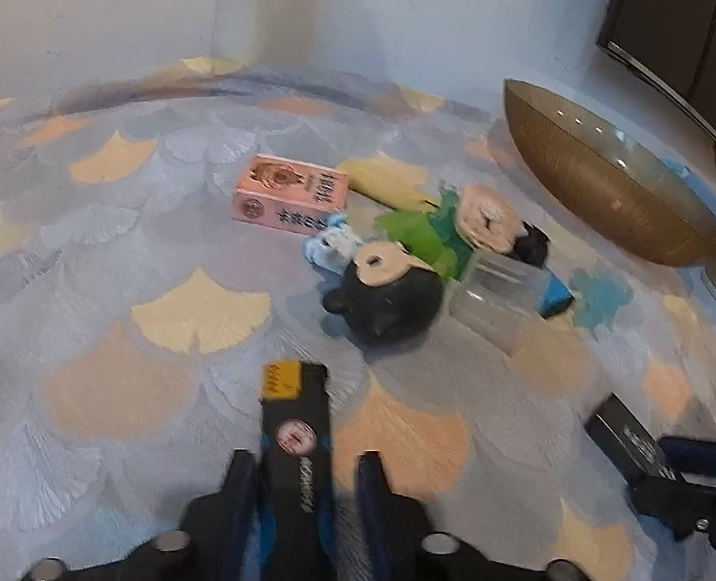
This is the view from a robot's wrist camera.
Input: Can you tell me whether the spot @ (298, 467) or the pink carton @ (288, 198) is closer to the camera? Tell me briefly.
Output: The spot @ (298, 467), it seems.
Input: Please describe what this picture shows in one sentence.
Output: A robotic gripper is positioned above a surface covered with a leaf-patterned cloth, on which lie a pink box, small toy-like items, a clear plastic container, slim dark boxes and a brown bowl.
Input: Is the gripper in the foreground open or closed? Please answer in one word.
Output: Open
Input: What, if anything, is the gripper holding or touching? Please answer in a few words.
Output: Possibly a slim black box between its jaws; contact is unclear.
